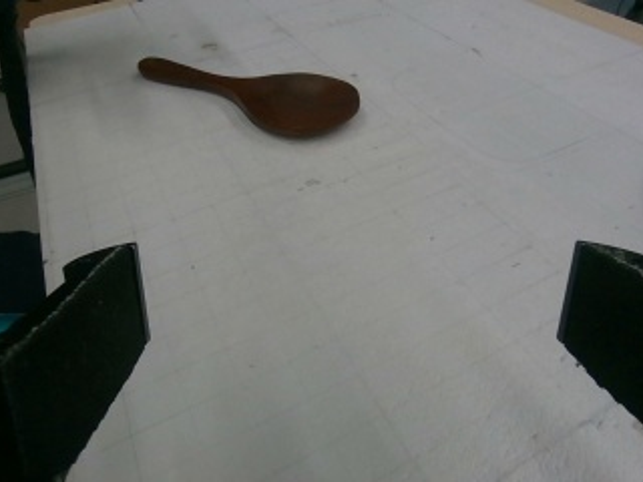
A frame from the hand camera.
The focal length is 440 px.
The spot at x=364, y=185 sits 10.9 in from the camera.
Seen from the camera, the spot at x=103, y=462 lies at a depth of 6.6 in.
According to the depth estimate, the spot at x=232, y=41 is 17.0 in from the camera.
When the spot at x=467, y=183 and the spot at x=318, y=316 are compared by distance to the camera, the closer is the spot at x=318, y=316.
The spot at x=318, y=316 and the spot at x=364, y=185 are 3.9 in apart.
